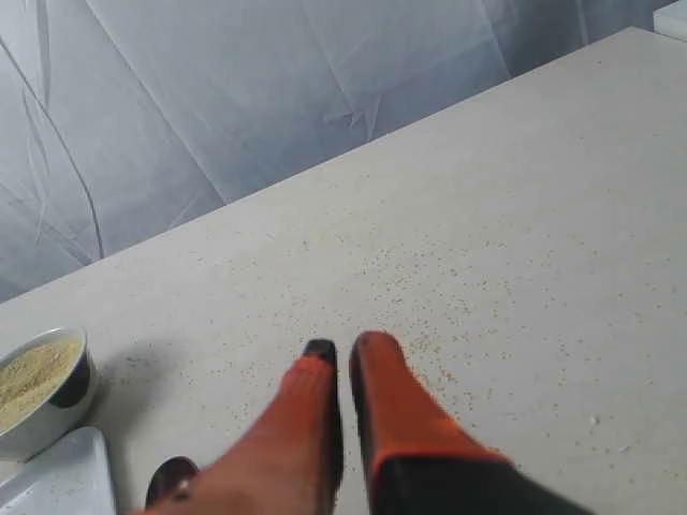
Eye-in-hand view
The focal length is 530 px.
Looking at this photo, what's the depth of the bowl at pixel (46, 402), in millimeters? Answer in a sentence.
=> The bowl at pixel (46, 402) lies at roughly 409 mm from the camera.
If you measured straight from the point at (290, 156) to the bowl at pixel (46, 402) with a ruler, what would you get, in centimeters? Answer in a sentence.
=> A straight line from the point at (290, 156) to the bowl at pixel (46, 402) would be 52.0 cm long.
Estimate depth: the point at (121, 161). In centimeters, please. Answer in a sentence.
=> From the viewpoint of this photo, the point at (121, 161) is 82.6 cm away.
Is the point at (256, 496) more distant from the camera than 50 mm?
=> Yes.
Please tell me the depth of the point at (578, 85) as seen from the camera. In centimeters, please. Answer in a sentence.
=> The distance from the camera to the point at (578, 85) is 57.7 cm.
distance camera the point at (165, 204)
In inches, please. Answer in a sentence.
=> Relative to the camera, the point at (165, 204) sits at a depth of 34.3 in.
